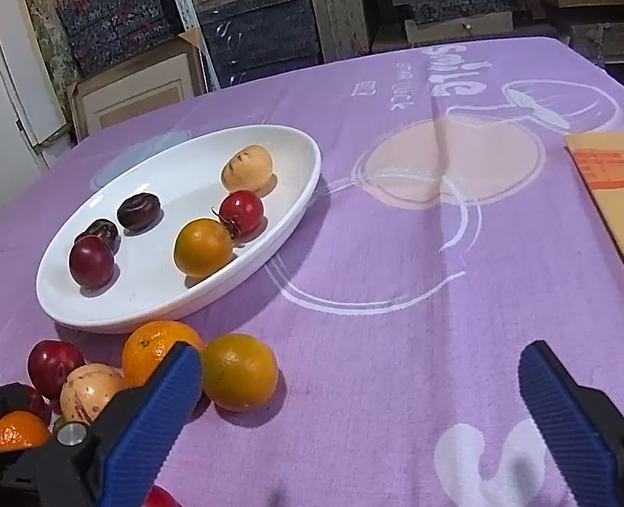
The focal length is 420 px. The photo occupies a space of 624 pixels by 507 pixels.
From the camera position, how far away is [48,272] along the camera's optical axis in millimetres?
308

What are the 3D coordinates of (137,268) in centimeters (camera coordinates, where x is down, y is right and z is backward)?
(1.3, -14.0, -31.7)

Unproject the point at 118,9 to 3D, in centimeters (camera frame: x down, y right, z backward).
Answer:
(-93.3, -79.1, -133.0)

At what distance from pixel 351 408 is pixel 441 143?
253 mm

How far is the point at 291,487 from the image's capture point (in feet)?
0.536

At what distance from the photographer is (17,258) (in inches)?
17.25

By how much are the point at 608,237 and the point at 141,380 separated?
27.6 centimetres

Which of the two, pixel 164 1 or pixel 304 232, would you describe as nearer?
pixel 304 232

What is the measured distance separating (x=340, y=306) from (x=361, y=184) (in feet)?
0.421

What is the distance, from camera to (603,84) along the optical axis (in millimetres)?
372

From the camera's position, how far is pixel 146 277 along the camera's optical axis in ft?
0.996

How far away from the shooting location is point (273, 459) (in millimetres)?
176

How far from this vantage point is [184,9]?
49.71 inches

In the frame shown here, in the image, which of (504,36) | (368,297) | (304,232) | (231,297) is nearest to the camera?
(368,297)

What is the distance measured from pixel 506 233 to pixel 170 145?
1.535 ft

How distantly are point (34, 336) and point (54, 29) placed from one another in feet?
5.554

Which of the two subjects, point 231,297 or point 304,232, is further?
point 304,232

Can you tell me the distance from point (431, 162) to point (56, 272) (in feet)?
1.093

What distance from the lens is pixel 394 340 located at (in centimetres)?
21.0

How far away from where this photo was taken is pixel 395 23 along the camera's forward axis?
1.301m

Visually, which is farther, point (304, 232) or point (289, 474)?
point (304, 232)

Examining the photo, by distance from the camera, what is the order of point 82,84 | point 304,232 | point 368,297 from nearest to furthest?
1. point 368,297
2. point 304,232
3. point 82,84

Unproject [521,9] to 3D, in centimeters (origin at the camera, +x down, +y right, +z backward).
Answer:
(-78.2, 65.4, -106.0)
